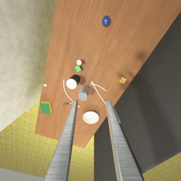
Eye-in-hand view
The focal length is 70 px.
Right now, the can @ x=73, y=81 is 12.6 inches from the gripper tips.
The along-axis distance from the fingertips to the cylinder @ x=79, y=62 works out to 13.8 inches.
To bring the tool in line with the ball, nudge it right.
